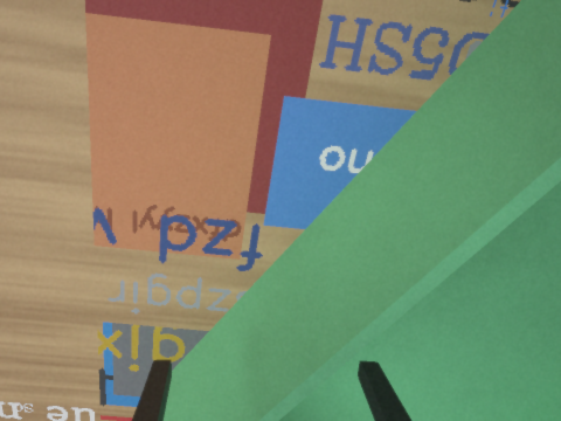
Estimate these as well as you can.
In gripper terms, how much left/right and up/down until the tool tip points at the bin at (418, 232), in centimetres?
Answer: right 4.2, then up 5.1
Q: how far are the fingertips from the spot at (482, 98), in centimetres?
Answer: 11.1
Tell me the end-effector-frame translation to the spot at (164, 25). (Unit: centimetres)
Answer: left 3.6, then up 10.8, then forward 4.9
